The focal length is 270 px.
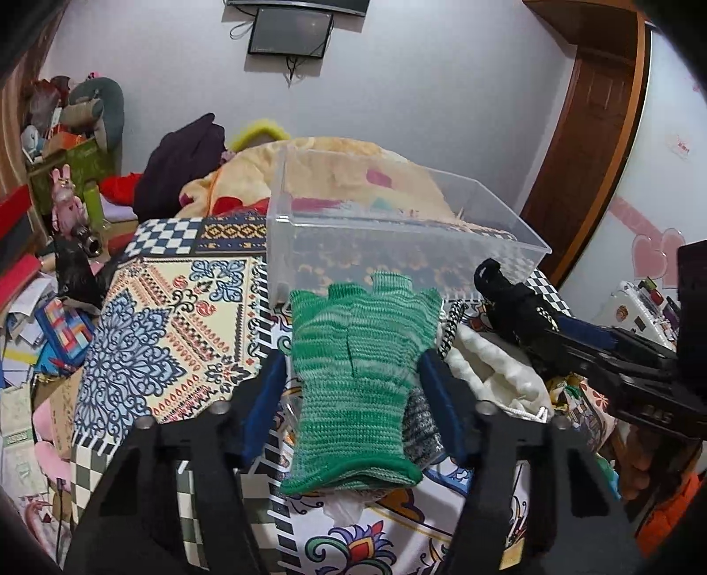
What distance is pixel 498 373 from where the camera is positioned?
136mm

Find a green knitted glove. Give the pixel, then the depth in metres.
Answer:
[358,376], 0.106 metres

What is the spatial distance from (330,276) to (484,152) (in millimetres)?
2050

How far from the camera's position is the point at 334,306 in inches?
5.18

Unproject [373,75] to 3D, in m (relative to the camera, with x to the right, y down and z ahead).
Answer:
(0.110, -1.186, 1.201)

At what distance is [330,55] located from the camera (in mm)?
1070

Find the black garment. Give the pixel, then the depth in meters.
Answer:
(508,292), 0.154 meters

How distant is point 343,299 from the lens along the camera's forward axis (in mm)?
136

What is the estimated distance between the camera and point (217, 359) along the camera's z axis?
15.7cm

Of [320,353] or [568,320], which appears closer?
[320,353]

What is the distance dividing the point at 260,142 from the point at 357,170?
4.395 feet

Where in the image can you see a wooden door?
(592, 133)

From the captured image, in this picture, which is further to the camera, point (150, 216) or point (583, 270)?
point (583, 270)

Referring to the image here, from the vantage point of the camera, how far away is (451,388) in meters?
0.086

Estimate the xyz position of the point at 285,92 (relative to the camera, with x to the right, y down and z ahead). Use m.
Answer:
(-0.374, -1.049, 1.169)

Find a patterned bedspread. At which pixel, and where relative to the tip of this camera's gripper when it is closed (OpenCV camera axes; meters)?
(177, 310), offset (-0.135, -0.016, 0.045)

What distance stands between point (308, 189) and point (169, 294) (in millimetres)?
189

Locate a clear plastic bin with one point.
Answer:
(389,235)

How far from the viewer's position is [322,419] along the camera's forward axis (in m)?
0.095

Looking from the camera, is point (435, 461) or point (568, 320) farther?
point (568, 320)

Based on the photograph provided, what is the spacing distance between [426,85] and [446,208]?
149.3cm

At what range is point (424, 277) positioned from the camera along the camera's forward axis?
0.688ft
